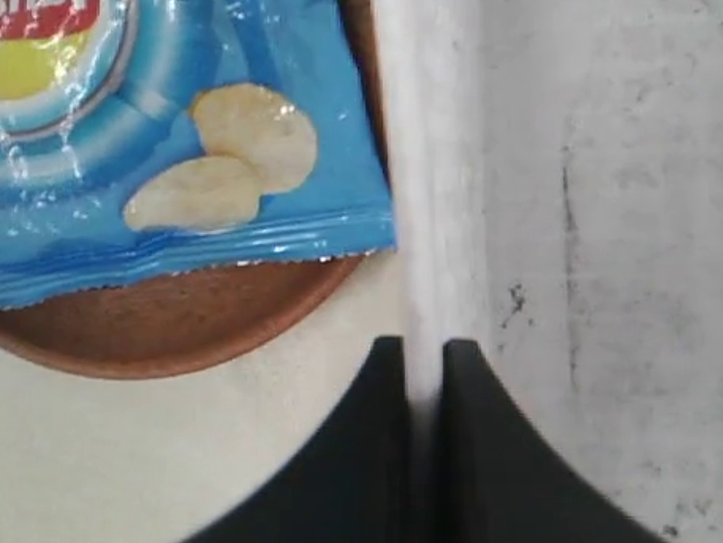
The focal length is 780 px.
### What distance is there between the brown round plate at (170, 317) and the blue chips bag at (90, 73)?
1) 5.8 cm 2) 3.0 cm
1

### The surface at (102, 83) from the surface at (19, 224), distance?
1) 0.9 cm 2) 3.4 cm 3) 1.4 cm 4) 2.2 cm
2

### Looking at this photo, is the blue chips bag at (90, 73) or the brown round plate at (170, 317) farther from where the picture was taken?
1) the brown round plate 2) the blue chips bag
1

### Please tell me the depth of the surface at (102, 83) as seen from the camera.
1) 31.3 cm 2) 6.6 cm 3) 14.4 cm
3

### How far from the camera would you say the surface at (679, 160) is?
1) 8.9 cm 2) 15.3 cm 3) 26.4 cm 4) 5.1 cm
2

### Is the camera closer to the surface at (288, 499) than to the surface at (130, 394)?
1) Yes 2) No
1

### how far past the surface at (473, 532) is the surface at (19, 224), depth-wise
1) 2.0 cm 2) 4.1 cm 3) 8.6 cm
3

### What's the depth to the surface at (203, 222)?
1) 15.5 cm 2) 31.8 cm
1

